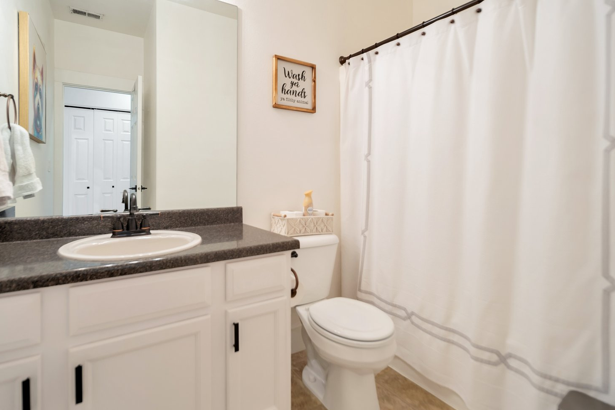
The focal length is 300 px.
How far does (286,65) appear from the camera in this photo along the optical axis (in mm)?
1784

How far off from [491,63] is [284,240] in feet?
3.88

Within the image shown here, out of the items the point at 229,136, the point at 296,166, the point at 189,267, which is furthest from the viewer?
the point at 296,166

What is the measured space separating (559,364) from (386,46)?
1.68 meters

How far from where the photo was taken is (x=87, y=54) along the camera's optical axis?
48.2 inches

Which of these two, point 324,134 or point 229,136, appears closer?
point 229,136

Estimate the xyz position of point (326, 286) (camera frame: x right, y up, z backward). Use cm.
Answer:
(9, -46, -178)

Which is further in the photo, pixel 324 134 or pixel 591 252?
pixel 324 134

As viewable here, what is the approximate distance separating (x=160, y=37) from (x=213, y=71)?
29 centimetres

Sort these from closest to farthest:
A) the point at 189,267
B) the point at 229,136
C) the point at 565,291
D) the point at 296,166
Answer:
the point at 189,267, the point at 565,291, the point at 229,136, the point at 296,166

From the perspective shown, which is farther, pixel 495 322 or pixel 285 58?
pixel 285 58

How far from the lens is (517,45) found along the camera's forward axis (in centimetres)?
132

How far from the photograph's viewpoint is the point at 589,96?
3.80ft

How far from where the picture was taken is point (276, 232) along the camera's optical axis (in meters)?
1.67

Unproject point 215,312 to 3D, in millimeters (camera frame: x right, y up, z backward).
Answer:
(-340, -380, -1083)

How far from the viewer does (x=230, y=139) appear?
160cm

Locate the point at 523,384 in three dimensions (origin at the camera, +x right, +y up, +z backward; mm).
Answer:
(842, -706, -1352)

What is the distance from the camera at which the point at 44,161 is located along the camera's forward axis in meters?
1.17

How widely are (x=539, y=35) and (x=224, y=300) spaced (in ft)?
5.22

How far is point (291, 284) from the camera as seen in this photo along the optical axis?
1566 millimetres

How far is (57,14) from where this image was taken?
1173 millimetres

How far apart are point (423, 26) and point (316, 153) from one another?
0.90 metres

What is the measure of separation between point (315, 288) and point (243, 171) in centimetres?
77
